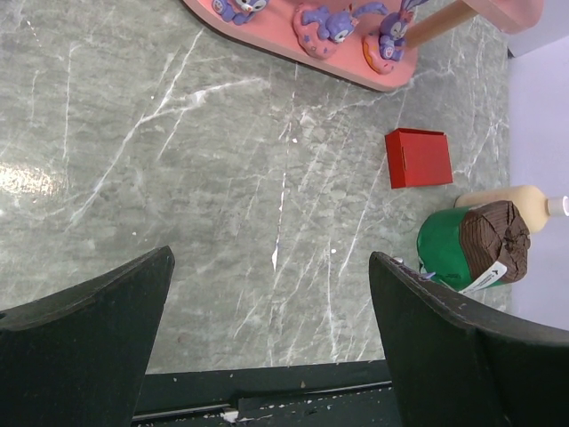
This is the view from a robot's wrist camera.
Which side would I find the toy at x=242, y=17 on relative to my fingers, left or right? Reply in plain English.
In this image, the toy at x=242, y=17 sits on the gripper's left.
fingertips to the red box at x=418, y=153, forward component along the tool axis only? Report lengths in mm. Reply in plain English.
The gripper's remaining advance to be level with the red box at x=418, y=153 is 320 millimeters.
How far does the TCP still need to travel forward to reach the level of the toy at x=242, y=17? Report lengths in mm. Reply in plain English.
Counting only the direction the gripper points, the toy at x=242, y=17 is ahead of the jaw tips by 281 millimeters.
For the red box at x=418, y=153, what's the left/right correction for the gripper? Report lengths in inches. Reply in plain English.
The side-to-side move that centers the gripper on the red box at x=418, y=153 is 7.9 inches to the right.
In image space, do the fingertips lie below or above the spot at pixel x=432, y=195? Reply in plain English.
In the picture, the fingertips are below the spot at pixel x=432, y=195.
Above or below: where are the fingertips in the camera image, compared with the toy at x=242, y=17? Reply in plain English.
In the camera image, the fingertips are below the toy at x=242, y=17.
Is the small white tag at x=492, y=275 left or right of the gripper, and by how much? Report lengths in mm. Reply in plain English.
The arm's lateral step to align the jaws with the small white tag at x=492, y=275 is 277 millimeters to the right.
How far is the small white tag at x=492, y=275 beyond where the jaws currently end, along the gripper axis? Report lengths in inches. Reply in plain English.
Along the gripper's pointing direction, the small white tag at x=492, y=275 lies ahead of the fingertips by 5.8 inches.
